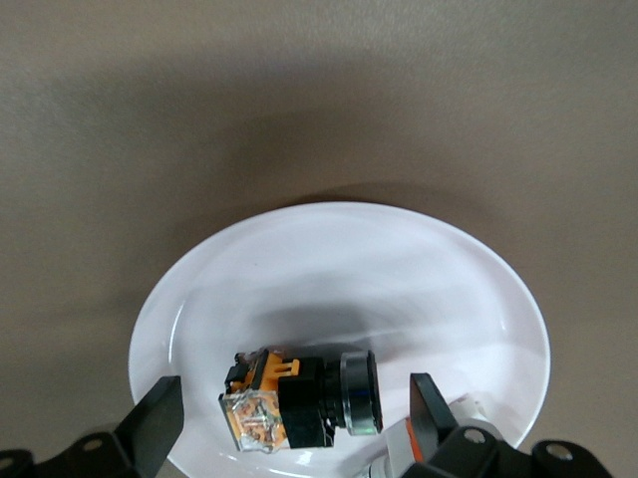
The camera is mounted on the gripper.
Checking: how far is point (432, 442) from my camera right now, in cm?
About 11.8 centimetres.
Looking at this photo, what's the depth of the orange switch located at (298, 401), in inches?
About 6.3 inches.
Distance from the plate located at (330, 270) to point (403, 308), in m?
About 0.038 metres.
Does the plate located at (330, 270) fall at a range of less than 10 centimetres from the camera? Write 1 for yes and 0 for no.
0
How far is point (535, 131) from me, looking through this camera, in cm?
About 14.5 centimetres.
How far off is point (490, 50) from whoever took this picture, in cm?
About 13.3 centimetres.
